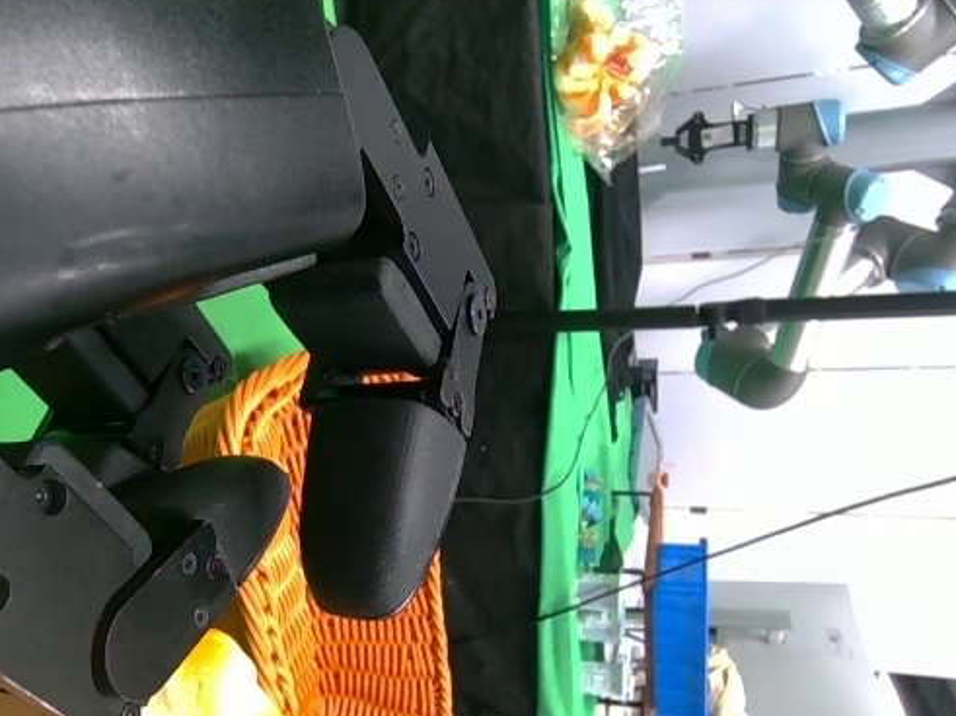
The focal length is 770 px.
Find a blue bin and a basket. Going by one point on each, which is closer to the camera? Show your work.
Blue bin: pixel (684, 596), depth: about 108.1 cm
Basket: pixel (363, 685), depth: about 51.3 cm
Depths: 51.3 < 108.1
Answer: basket
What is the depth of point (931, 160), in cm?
137.5
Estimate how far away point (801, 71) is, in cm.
156.3
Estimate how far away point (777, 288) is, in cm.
175.4
